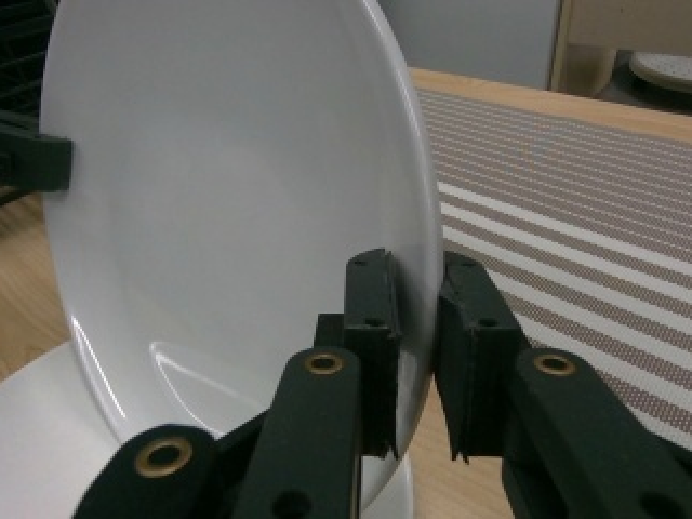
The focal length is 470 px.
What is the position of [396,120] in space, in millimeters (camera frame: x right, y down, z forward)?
(9, -26, 86)

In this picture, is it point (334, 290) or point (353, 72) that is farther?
point (334, 290)

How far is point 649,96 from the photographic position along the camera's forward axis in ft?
5.658

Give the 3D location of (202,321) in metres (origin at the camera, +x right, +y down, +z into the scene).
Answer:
(-0.056, 0.024, 0.187)

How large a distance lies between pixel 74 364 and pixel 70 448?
41mm

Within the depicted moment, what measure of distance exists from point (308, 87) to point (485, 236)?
0.671 ft

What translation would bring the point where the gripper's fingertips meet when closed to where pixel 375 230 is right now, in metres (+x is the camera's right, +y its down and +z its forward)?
(-0.007, -0.015, 0.001)

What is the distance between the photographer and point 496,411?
0.076 meters

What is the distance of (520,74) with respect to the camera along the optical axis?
150.7 cm

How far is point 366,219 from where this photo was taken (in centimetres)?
11.5

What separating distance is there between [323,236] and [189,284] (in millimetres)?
80

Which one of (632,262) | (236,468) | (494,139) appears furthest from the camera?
(494,139)

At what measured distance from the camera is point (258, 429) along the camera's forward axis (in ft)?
0.227

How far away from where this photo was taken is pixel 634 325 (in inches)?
9.12

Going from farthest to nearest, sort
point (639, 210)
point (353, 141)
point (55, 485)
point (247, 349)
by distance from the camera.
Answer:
point (639, 210), point (55, 485), point (247, 349), point (353, 141)

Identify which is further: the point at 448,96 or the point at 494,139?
the point at 448,96

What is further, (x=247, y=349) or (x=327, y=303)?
(x=247, y=349)

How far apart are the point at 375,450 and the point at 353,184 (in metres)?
0.064

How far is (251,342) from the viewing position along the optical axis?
0.173 meters

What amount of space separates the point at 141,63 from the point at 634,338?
251mm

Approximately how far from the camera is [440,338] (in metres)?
0.089

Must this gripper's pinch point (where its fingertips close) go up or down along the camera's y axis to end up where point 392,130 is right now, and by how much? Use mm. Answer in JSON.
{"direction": "up", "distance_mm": 33}

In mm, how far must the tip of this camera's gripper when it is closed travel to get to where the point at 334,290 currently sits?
28

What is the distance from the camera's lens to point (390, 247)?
4.16 inches

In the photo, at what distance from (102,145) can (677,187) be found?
353mm

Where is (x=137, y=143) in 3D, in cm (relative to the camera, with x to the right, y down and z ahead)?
(-8.2, -4.6, 18.9)

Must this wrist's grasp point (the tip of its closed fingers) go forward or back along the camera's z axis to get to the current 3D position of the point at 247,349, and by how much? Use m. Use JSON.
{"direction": "forward", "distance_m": 0.063}
